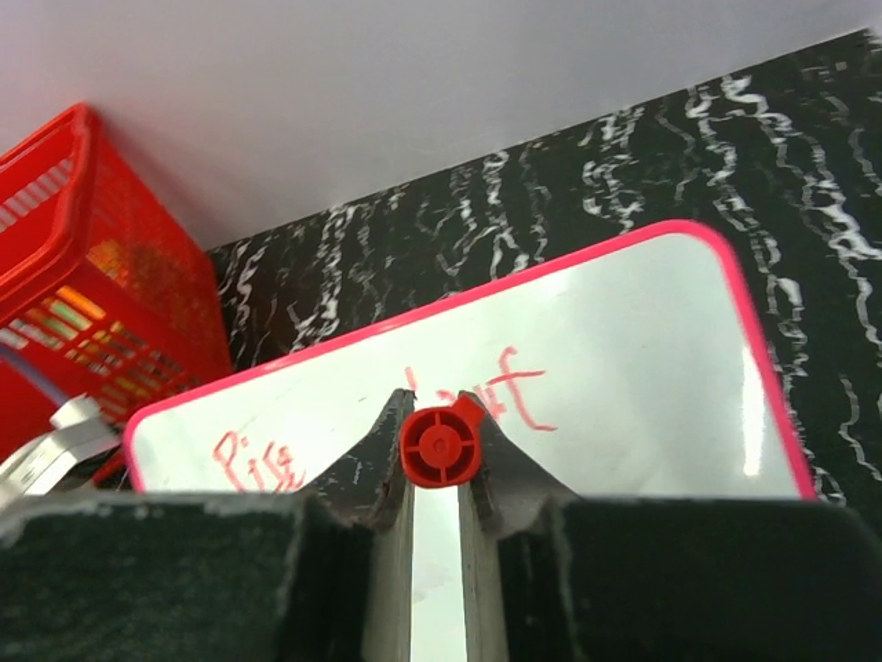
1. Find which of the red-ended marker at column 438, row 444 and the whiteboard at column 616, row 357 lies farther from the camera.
The whiteboard.
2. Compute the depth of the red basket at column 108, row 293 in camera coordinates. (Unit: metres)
Around 0.446 m.
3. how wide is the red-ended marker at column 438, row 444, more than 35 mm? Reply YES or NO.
NO.
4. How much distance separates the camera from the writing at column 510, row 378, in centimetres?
Around 26.1 cm.
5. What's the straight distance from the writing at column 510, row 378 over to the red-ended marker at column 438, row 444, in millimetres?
Around 166 mm.
